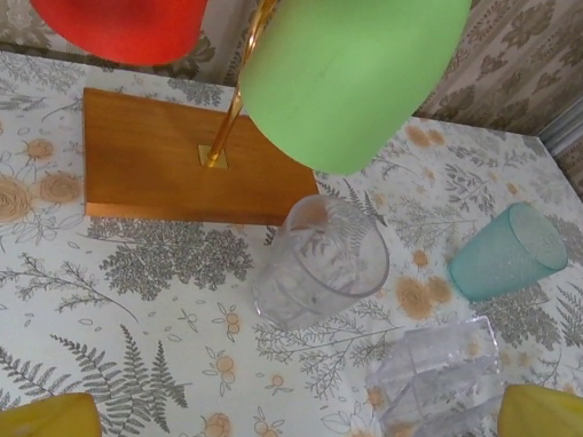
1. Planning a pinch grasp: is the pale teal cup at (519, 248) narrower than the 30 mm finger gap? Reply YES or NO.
NO
